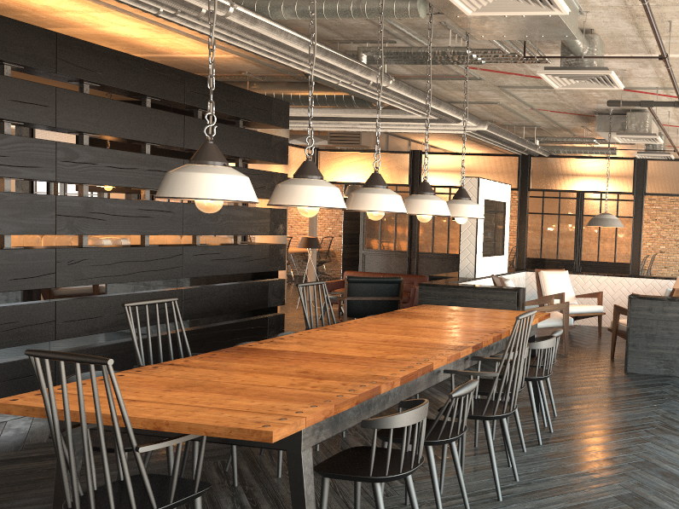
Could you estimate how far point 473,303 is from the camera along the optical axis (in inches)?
309

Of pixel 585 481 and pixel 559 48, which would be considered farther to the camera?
pixel 559 48

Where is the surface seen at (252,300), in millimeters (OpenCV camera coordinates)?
(-823, 480, 8116)

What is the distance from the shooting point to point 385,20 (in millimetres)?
5962

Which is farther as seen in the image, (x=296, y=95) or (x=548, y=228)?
(x=548, y=228)

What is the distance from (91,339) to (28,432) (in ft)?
3.35

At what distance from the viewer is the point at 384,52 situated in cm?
614

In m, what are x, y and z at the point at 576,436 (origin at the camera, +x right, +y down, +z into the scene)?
(1.63, 1.32, 4.89)

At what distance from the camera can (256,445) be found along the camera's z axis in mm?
2921

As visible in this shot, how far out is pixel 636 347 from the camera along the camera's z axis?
6.93 meters

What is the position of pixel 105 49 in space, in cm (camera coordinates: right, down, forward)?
(-167, -157, 648)

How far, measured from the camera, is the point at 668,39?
5330 mm

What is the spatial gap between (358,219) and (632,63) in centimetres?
1357

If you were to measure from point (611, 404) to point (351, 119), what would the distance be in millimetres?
5009

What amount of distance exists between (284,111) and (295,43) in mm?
2994

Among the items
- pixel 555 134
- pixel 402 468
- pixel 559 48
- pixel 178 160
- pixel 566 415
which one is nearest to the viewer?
pixel 402 468

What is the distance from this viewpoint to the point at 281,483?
4352 millimetres

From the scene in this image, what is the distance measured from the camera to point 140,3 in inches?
196

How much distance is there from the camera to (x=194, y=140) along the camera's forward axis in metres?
7.31

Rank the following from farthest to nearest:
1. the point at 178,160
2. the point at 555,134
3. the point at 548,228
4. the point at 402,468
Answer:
1. the point at 548,228
2. the point at 555,134
3. the point at 178,160
4. the point at 402,468

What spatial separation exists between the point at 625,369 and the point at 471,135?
4124mm

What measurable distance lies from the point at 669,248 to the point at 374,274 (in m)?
7.06
